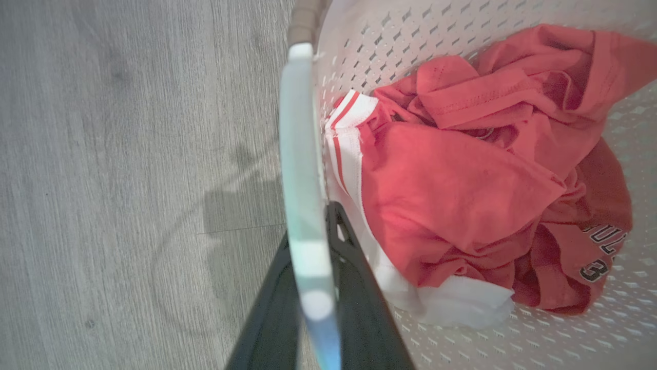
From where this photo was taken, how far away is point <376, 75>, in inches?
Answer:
6.7 inches
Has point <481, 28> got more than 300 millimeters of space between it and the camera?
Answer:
No
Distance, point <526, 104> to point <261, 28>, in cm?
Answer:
23.5 centimeters
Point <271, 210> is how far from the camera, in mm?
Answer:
247 millimeters
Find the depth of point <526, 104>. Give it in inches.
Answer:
6.6 inches
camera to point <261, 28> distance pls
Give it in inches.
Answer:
9.6 inches
